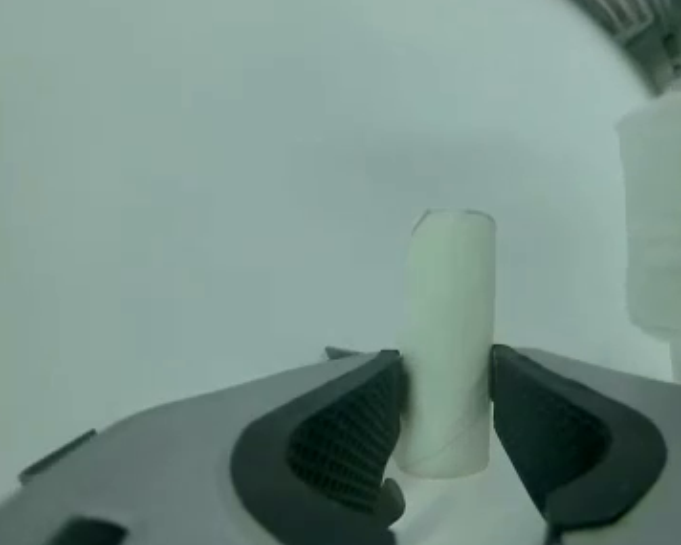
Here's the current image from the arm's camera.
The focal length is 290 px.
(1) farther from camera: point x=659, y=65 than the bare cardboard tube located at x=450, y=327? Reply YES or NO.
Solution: YES
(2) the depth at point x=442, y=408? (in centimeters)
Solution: 10.9cm
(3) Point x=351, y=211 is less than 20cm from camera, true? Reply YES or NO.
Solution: NO
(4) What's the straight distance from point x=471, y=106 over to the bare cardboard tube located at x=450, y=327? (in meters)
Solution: 0.376m
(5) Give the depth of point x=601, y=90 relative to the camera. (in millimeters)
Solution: 629mm
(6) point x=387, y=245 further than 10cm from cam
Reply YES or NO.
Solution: YES
